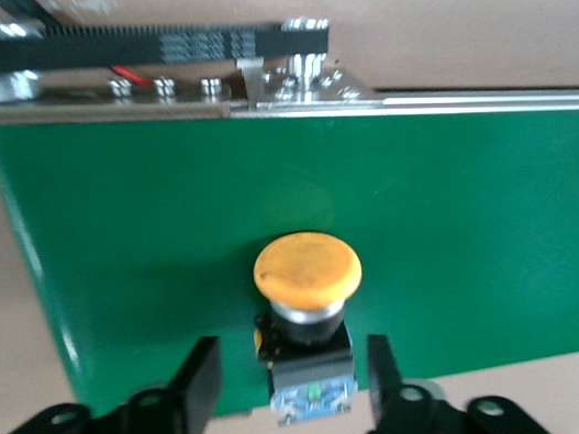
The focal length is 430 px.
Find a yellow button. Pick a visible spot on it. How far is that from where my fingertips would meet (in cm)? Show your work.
Where the fingertips would meet: pixel (294, 356), depth ≈ 16.4 cm
Yellow button: pixel (309, 270), depth ≈ 15.9 cm
Forward = object depth - fingertip depth = 15.9 - 16.4 = -0.5 cm
Right of the fingertips ≈ 0.6 cm
Down from the fingertips ≈ -3.4 cm
Straight-line distance = √(forward² + right² + down²) = √((-0.5)² + 0.6² + (-3.4)²) = 3.5 cm
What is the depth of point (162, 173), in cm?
14.7
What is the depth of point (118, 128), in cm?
13.7
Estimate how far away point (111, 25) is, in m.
0.181
